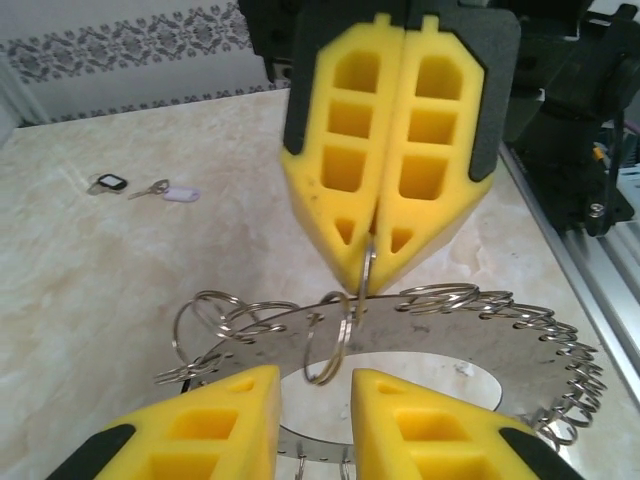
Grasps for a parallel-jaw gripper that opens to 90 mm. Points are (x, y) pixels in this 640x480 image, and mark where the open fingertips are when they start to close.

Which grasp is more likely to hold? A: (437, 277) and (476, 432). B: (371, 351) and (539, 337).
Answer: A

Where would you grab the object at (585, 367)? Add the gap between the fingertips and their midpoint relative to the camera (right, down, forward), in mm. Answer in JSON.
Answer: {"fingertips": [[441, 283], [481, 422]], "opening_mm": 44, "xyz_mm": [43, 30, 116]}

